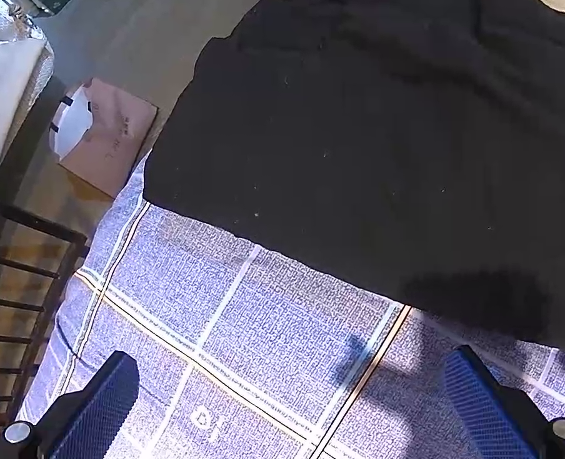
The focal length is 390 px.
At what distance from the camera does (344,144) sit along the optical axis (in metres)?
0.262

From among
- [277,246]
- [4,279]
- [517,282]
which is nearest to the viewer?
[517,282]

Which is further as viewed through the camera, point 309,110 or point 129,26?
point 129,26

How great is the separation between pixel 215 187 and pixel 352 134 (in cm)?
11.5

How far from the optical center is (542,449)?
0.191 ft

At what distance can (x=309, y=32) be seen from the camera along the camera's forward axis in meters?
0.303

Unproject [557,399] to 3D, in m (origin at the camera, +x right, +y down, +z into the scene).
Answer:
(0.269, 0.166, 0.281)

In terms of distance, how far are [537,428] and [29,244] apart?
5.099 feet

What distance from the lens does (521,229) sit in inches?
8.31

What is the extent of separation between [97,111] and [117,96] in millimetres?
80

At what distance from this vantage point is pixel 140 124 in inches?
42.71

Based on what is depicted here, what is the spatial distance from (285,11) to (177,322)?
0.357 metres

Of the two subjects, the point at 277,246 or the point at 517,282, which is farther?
the point at 277,246

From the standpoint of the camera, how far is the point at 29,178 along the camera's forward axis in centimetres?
134.6

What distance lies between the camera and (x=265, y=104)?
290 mm

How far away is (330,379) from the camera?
36.7 cm

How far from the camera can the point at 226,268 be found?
43.5 cm

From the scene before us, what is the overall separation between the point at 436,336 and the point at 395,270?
14.0 cm

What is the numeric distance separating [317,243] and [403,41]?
0.173 m

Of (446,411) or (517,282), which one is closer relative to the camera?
(517,282)

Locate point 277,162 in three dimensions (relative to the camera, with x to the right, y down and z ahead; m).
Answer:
(-0.004, -0.049, 0.280)

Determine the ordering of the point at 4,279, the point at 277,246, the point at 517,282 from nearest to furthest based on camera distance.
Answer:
the point at 517,282, the point at 277,246, the point at 4,279

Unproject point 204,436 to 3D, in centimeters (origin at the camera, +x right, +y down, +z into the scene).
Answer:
(-9.1, 23.7, 39.1)
